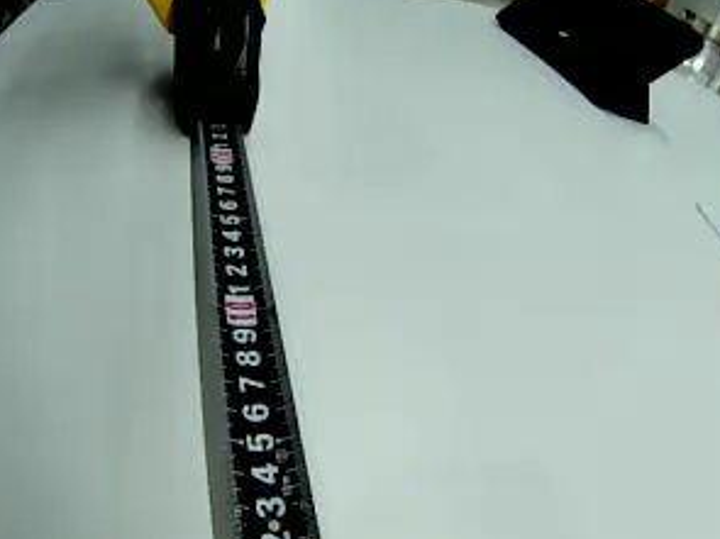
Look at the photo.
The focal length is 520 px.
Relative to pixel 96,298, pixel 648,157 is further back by 217 millimetres.
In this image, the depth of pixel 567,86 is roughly 460 millimetres.
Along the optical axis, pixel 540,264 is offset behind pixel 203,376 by 86 millimetres.
